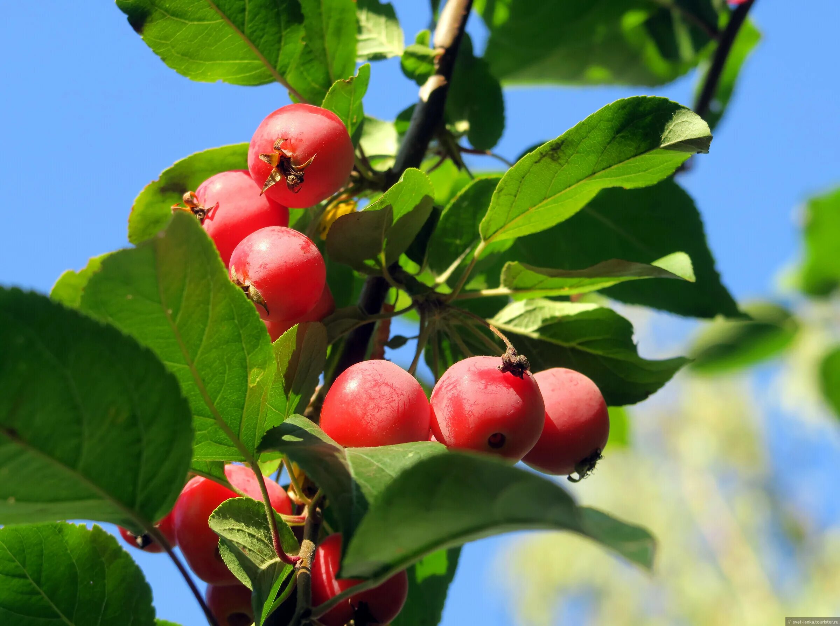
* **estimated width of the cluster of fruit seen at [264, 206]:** 3.8 cm
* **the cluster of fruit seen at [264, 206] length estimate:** 6.1 cm
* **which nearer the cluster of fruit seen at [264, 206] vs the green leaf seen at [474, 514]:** the green leaf
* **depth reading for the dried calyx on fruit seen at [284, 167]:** 28.6 cm
